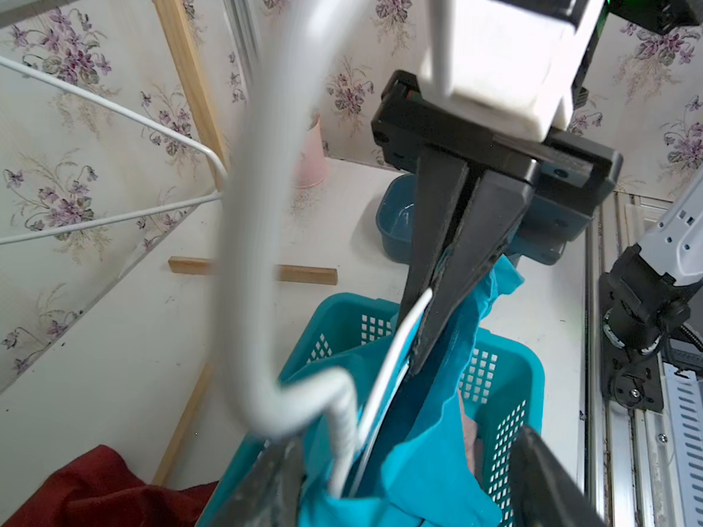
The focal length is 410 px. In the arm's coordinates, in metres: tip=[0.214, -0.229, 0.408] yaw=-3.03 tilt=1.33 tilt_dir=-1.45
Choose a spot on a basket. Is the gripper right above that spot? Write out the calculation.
Basket: at (502, 382)
Spot straight below the gripper: (409, 447)
Gap right in the image ≈ 0.097 m
Gap up in the image ≈ 0.198 m
Image right, in the arm's axes = (cos(yaw), sin(yaw)) = (cos(-3.03), sin(-3.03)) = (-0.994, -0.111)
Image up, in the arm's axes = (-sin(yaw), cos(yaw)) = (0.111, -0.994)
Move = gap right · image right + gap up · image up = 0.097 · (-0.994, -0.111) + 0.198 · (0.111, -0.994) = (-0.074, -0.208) m
Goal = tip + move = (0.214, -0.229) + (-0.074, -0.208) = (0.140, -0.437) m
Distance to move = √((-0.074)² + (-0.208)²) = 0.221 m
Lined up (within 0.02 m)? 0.221 ≥ 0.02, so no
